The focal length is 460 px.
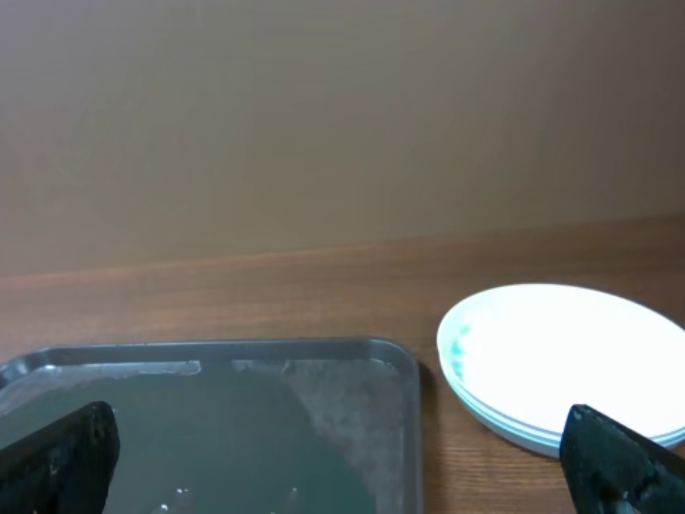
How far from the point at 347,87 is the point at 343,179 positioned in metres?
0.112

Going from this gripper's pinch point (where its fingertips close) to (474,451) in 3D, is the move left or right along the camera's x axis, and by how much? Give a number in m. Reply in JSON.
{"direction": "right", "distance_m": 0.089}

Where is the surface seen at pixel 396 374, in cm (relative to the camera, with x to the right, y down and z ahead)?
(4.4, 9.8, 38.4)

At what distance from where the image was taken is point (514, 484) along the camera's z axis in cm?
28.3

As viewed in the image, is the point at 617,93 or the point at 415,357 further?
the point at 617,93

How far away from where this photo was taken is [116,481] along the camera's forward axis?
321 millimetres

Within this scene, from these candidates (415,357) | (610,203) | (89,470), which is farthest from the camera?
(610,203)

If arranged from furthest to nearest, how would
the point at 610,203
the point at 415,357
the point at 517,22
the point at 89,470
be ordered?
the point at 610,203, the point at 517,22, the point at 415,357, the point at 89,470

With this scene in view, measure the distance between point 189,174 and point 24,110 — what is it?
0.215 meters

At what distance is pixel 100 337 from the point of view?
1.642 feet

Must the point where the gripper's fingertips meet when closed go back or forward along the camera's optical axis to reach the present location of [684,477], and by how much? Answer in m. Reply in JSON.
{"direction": "back", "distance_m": 0.031}

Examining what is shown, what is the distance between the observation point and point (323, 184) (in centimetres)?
59.8

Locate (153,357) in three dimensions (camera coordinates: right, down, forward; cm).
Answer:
(-18.3, 9.7, 44.6)

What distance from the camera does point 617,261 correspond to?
1.662 feet

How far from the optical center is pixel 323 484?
29.8cm

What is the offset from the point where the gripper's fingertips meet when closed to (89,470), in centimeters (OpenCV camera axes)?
(-4.6, 0.5, -1.0)

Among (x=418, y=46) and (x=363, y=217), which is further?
(x=363, y=217)

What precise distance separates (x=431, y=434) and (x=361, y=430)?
0.050 meters

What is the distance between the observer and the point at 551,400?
335mm

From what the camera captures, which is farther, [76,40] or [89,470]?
[76,40]

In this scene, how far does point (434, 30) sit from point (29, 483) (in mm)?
542

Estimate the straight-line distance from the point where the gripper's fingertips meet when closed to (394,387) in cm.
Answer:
28.9

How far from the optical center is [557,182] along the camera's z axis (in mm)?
579

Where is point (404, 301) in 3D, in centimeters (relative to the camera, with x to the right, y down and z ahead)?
(6.5, 4.7, 48.9)

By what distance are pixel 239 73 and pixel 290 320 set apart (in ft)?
0.968

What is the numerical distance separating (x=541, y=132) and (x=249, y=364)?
428mm

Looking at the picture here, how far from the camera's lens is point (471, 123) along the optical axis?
55.2 centimetres
